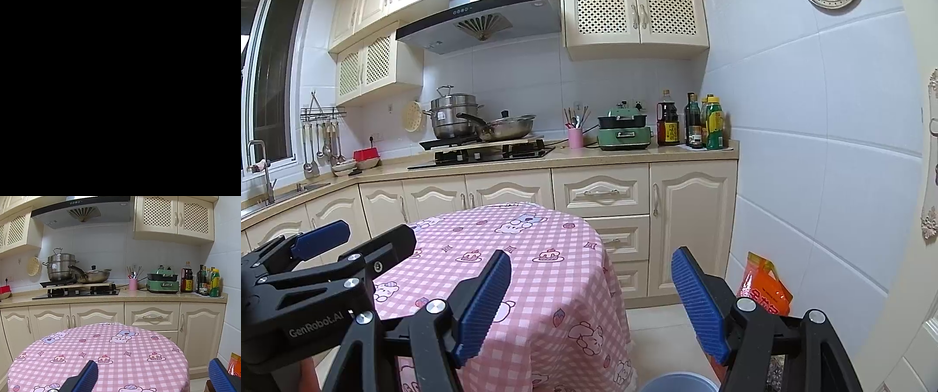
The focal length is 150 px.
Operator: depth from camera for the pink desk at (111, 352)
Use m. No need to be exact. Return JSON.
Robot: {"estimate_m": 0.5}
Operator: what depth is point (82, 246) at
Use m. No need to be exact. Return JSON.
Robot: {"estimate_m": 1.6}
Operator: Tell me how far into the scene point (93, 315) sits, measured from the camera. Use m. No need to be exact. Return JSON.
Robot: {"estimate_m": 1.1}
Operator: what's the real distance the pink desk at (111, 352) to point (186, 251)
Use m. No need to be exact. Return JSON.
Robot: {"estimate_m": 1.5}
